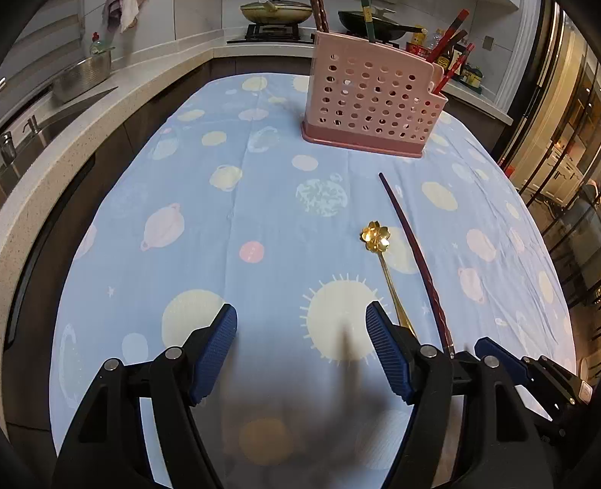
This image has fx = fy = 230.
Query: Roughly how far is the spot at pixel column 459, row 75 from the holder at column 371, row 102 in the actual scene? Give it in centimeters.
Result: 114.3 centimeters
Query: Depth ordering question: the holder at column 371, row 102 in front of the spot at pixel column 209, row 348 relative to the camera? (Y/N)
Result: N
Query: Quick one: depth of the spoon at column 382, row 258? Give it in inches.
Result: 7.6 inches
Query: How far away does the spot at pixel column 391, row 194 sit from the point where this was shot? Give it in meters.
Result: 0.238 meters
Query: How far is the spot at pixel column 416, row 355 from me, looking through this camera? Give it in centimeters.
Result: 7.4 centimeters
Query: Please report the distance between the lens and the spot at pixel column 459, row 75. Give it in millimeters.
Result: 751 millimeters
